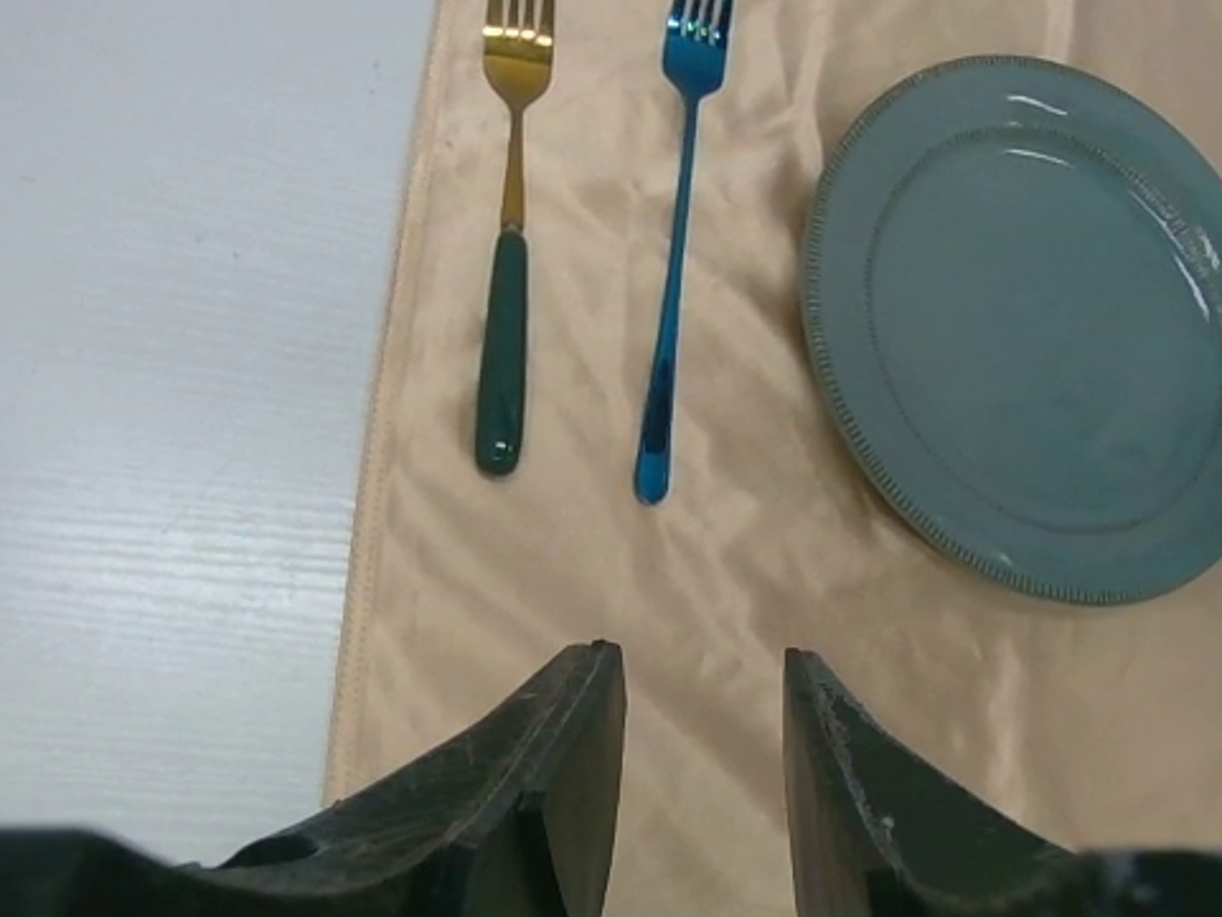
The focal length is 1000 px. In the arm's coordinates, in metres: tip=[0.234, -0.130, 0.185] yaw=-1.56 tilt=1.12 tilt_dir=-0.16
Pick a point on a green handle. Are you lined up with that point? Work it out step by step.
Green handle: pixel (499, 428)
Spot straight below the gripper: (540, 709)
Error right in the picture: about -0.019 m
Error up in the picture: about 0.086 m
Picture right, in the arm's axes = (cos(yaw), sin(yaw)) = (cos(-1.56), sin(-1.56)) = (0.011, -1.000)
Picture up, in the arm's axes = (-sin(yaw), cos(yaw)) = (1.000, 0.011)
Move = error right * picture right + error up * picture up = -0.019 * (0.011, -1.000) + 0.086 * (1.000, 0.011) = (0.086, 0.020) m
Target = tip + move = (0.234, -0.130) + (0.086, 0.020) = (0.320, -0.110) m
Distance to move = sqrt(0.086^2 + 0.020^2) = 0.088 m
Lined up (within 0.02 m)? 0.088 >= 0.02, so no
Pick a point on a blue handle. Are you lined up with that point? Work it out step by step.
Blue handle: pixel (651, 478)
Spot straight below the gripper: (540, 709)
Error right in the picture: about 0.032 m
Error up in the picture: about 0.076 m
Picture right, in the arm's axes = (cos(yaw), sin(yaw)) = (cos(-1.56), sin(-1.56)) = (0.011, -1.000)
Picture up, in the arm's axes = (-sin(yaw), cos(yaw)) = (1.000, 0.011)
Move = error right * picture right + error up * picture up = 0.032 * (0.011, -1.000) + 0.076 * (1.000, 0.011) = (0.076, -0.031) m
Target = tip + move = (0.234, -0.130) + (0.076, -0.031) = (0.310, -0.161) m
Distance to move = sqrt(0.076^2 + (-0.031)^2) = 0.082 m
Lined up (within 0.02 m)? 0.082 >= 0.02, so no
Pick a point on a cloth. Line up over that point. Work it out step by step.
Cloth: pixel (1169, 720)
Spot straight below the gripper: (540, 709)
Error right in the picture: about 0.242 m
Error up in the picture: about 0.000 m
Picture right, in the arm's axes = (cos(yaw), sin(yaw)) = (cos(-1.56), sin(-1.56)) = (0.011, -1.000)
Picture up, in the arm's axes = (-sin(yaw), cos(yaw)) = (1.000, 0.011)
Move = error right * picture right + error up * picture up = 0.242 * (0.011, -1.000) + 0.000 * (1.000, 0.011) = (0.003, -0.242) m
Target = tip + move = (0.234, -0.130) + (0.003, -0.242) = (0.237, -0.372) m
Distance to move = sqrt(0.003^2 + (-0.242)^2) = 0.242 m
Lined up already (within 0.02 m)? 0.242 >= 0.02, so no
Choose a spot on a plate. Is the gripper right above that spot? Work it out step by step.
Plate: pixel (1053, 359)
Spot straight below the gripper: (540, 709)
Error right in the picture: about 0.191 m
Error up in the picture: about 0.138 m
Picture right, in the arm's axes = (cos(yaw), sin(yaw)) = (cos(-1.56), sin(-1.56)) = (0.011, -1.000)
Picture up, in the arm's axes = (-sin(yaw), cos(yaw)) = (1.000, 0.011)
Move = error right * picture right + error up * picture up = 0.191 * (0.011, -1.000) + 0.138 * (1.000, 0.011) = (0.140, -0.189) m
Target = tip + move = (0.234, -0.130) + (0.140, -0.189) = (0.374, -0.319) m
Distance to move = sqrt(0.140^2 + (-0.189)^2) = 0.235 m
Lined up (within 0.02 m)? 0.235 >= 0.02, so no
